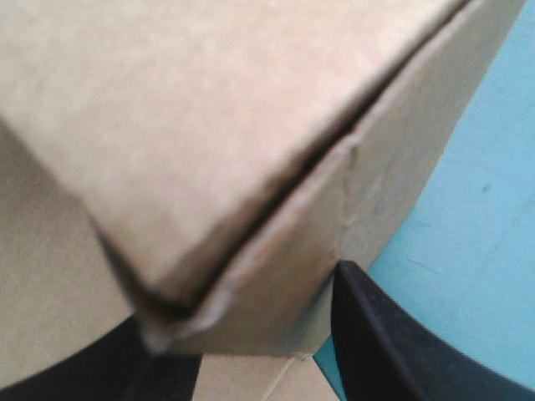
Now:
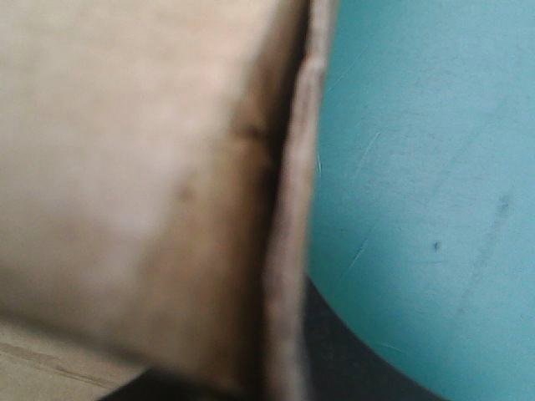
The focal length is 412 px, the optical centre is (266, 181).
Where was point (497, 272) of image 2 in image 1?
[530, 220]
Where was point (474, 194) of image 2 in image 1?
[523, 150]
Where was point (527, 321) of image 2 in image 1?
out of view
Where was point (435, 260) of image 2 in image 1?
[476, 201]
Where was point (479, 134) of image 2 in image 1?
out of view
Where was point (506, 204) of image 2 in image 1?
out of view
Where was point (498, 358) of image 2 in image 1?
[516, 291]
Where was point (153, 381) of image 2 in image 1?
on the gripper
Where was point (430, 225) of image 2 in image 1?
[478, 171]
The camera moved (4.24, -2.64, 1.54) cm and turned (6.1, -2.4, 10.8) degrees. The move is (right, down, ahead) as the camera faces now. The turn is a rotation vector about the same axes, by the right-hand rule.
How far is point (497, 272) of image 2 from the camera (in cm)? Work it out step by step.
Same point in image 1: (530, 220)
Lens distortion: small
With the camera's turn undone = (530, 220) rotated by (-6.1, 2.4, -10.8) degrees = (565, 212)
Parallax in x = 565 - 497 = 68 px
Pixels from centre = 565 - 266 = 299 px
Depth = (focal length · move right - pixels from centre · move ahead) / parallax = (412 · 4.24 - 299 · 1.54) / 68 = (1746.88 - 460.46) / 68 = 1286.42 / 68 = 18.9 cm
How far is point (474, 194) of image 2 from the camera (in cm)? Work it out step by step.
Same point in image 1: (523, 150)
Lens distortion: small
With the camera's turn undone = (523, 150) rotated by (-6.1, 2.4, -10.8) degrees = (539, 143)
Parallax in x = 539 - 474 = 65 px
Pixels from centre = 539 - 266 = 273 px
Depth = (focal length · move right - pixels from centre · move ahead) / parallax = (412 · 4.24 - 273 · 1.54) / 65 = (1746.88 - 420.42) / 65 = 1326.46 / 65 = 20.4 cm
